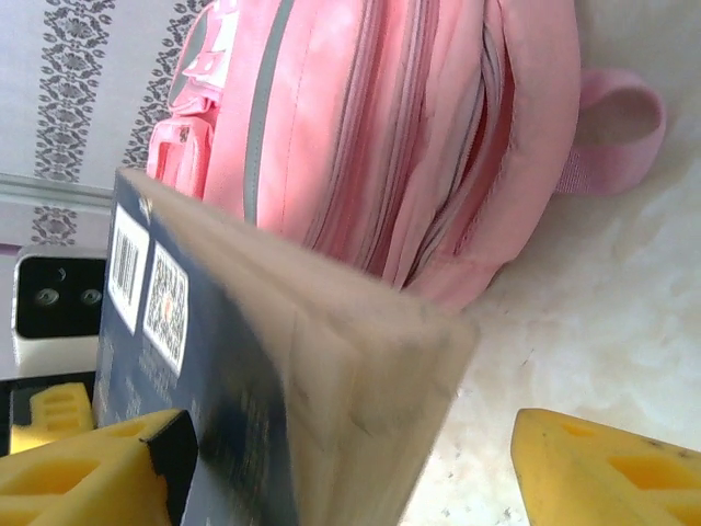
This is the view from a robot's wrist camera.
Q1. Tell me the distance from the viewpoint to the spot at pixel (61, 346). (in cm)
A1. About 21.6cm.

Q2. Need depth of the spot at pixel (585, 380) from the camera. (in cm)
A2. About 21.5cm.

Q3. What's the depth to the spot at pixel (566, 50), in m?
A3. About 0.191m.

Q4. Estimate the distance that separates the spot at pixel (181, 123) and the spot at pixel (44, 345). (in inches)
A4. About 10.4in.

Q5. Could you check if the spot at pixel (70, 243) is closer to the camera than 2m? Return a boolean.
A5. True

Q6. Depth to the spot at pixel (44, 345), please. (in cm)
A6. About 21.2cm.

